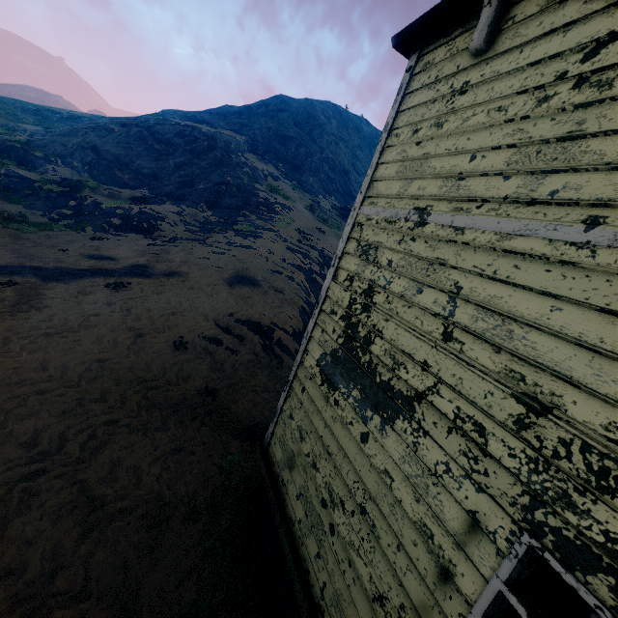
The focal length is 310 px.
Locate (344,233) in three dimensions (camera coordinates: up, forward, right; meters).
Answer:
(1.07, 4.35, 0.50)

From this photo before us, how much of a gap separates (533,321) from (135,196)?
82.9ft

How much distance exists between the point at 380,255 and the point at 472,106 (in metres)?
1.58

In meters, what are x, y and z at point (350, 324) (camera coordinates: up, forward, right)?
(-0.19, 3.76, 0.50)

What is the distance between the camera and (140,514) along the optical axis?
442 cm

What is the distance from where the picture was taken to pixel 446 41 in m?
3.38

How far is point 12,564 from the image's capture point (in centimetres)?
345

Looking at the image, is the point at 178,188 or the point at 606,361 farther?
the point at 178,188

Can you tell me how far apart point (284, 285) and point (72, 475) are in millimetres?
10560

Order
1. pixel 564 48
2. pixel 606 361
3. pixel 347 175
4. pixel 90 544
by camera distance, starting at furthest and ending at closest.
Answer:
pixel 347 175, pixel 90 544, pixel 564 48, pixel 606 361

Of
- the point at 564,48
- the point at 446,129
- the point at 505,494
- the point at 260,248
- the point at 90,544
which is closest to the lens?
the point at 505,494

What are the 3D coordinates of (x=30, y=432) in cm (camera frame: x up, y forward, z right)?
(-200, 503, -454)

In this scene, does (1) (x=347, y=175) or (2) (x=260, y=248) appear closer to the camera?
(2) (x=260, y=248)

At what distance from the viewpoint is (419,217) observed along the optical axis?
310 cm

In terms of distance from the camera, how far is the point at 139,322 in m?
8.85

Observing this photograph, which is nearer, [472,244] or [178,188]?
[472,244]

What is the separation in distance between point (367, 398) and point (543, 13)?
11.7 ft

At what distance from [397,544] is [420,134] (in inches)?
156

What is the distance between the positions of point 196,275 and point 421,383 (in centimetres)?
1154

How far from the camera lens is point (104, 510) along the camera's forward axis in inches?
169

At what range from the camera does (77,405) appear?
5883 millimetres

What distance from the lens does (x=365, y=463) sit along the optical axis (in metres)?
3.00

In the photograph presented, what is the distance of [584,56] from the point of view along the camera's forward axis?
208 centimetres
